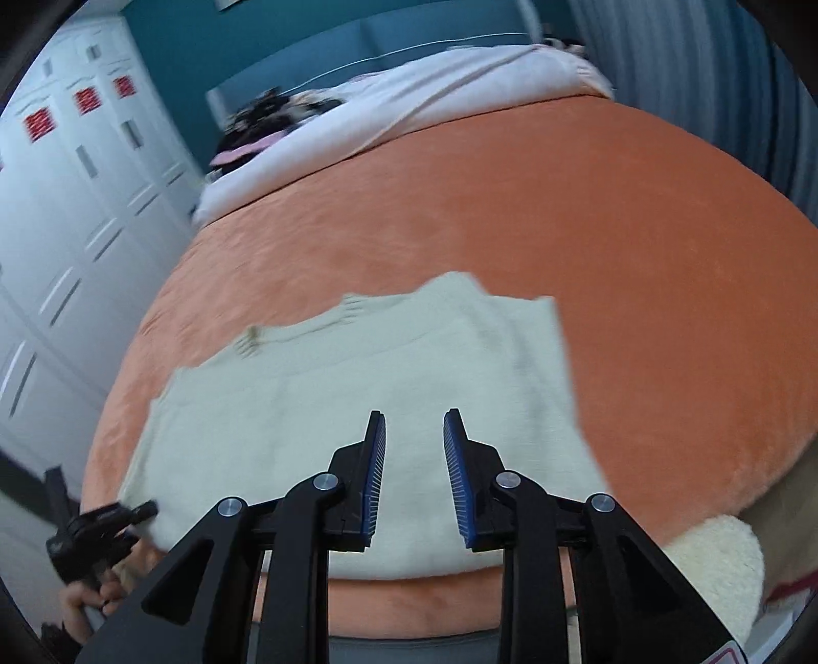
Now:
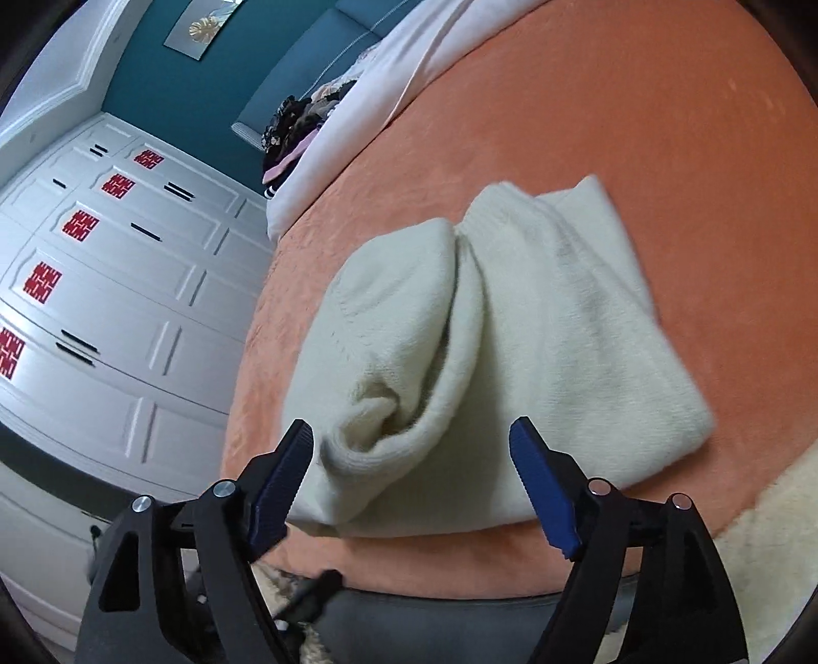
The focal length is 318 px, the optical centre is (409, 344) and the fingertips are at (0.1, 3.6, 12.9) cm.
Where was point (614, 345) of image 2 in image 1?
[546, 447]
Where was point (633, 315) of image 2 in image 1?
[563, 426]
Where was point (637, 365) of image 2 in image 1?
[562, 464]
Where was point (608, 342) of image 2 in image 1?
[542, 445]
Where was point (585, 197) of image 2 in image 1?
[539, 314]
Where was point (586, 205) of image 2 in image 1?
[538, 321]
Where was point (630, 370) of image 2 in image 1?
[556, 467]
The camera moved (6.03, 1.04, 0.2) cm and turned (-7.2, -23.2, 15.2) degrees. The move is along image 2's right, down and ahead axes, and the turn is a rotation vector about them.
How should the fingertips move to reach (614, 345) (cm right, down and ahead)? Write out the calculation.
In image 1: (546, 447)
Lens distortion: noticeable, but triangulation still works here
With the camera's turn undone = (546, 447) rotated by (7.2, 23.2, -15.2) degrees = (762, 360)
Parallax in x = 762 - 614 = 148 px
Pixels from centre = 762 - 409 = 353 px
Depth = (focal length · move right - pixels from centre · move ahead) / parallax = (318 · 6.03 - 353 · 0.2) / 148 = (1917.54 - 70.6) / 148 = 1846.94 / 148 = 12.5 cm
Right of the camera ≈ 9.5 cm
Down from the camera ≈ 0.1 cm
Offset = (right, down, depth) - fingertips = (9.5, 0.1, 12.5) - (0.1, 3.6, 12.9) = (9.4, -3.5, -0.4) cm
Between the fingers? no
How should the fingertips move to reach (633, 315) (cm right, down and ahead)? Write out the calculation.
In image 1: (563, 426)
Lens distortion: noticeable, but triangulation still works here
With the camera's turn undone = (563, 426) rotated by (7.2, 23.2, -15.2) degrees = (787, 328)
Parallax in x = 787 - 633 = 154 px
Pixels from centre = 787 - 409 = 378 px
Depth = (focal length · move right - pixels from centre · move ahead) / parallax = (318 · 6.03 - 378 · 0.2) / 154 = (1917.54 - 75.6) / 154 = 1841.94 / 154 = 12.0 cm
Right of the camera ≈ 10.4 cm
Down from the camera ≈ -1.3 cm
Offset = (right, down, depth) - fingertips = (10.4, -1.3, 12.0) - (0.1, 3.6, 12.9) = (10.3, -4.9, -0.9) cm
Between the fingers? no
